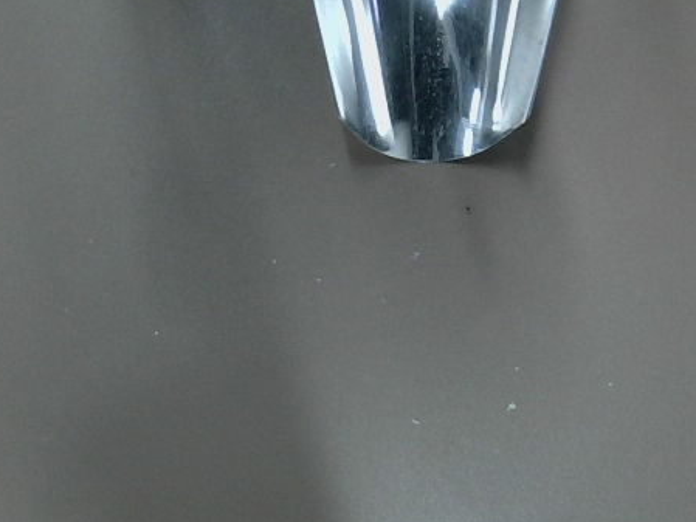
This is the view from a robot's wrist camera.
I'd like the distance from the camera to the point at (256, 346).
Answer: 11.2 inches
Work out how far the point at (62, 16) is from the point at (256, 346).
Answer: 5.8 inches
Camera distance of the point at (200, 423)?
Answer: 11.3 inches
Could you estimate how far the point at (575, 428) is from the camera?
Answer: 11.0 inches
